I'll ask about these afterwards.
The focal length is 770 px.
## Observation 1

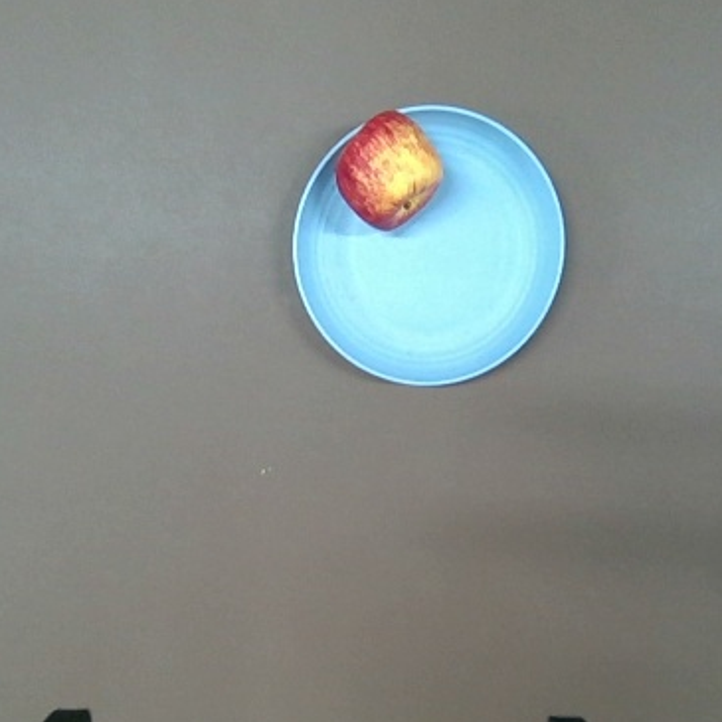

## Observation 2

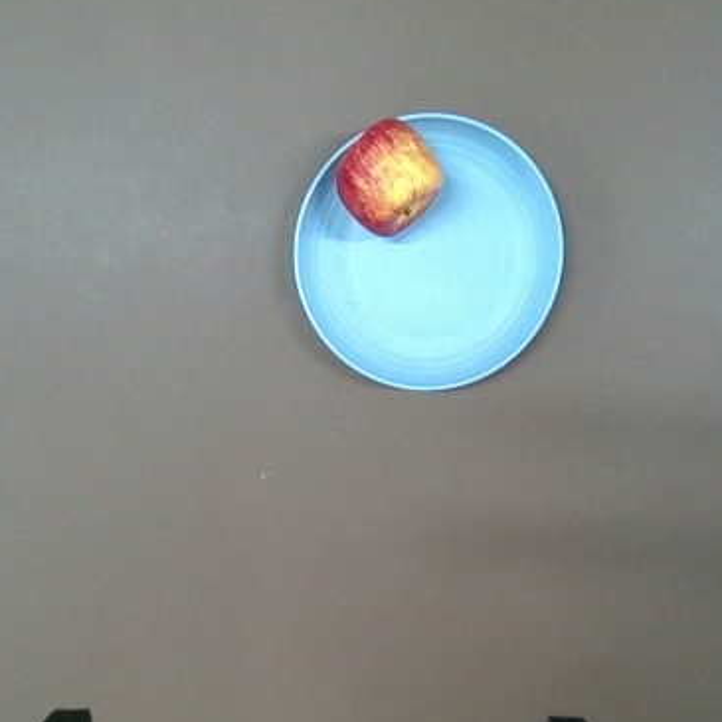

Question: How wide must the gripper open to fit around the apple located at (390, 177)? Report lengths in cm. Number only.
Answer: 6.8

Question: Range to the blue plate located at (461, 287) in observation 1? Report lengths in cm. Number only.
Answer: 58.6

